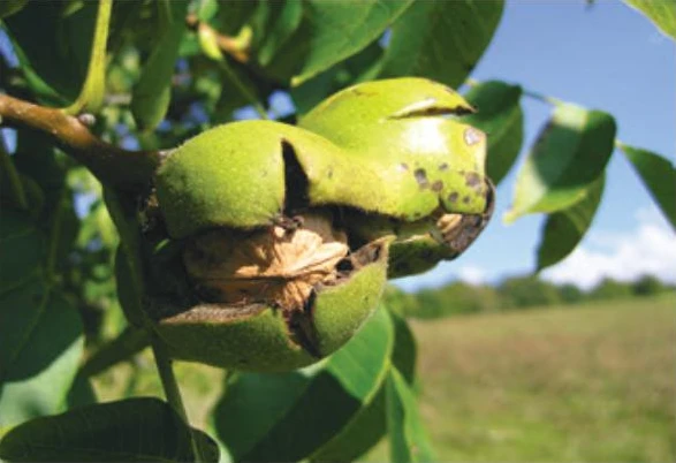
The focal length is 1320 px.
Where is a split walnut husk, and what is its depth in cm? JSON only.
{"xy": [272, 296], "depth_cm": 29.3}
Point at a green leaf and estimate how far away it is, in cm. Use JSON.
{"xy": [563, 161], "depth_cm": 41.2}
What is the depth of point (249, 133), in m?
0.293
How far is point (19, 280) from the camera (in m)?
0.356
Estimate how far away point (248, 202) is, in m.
0.286
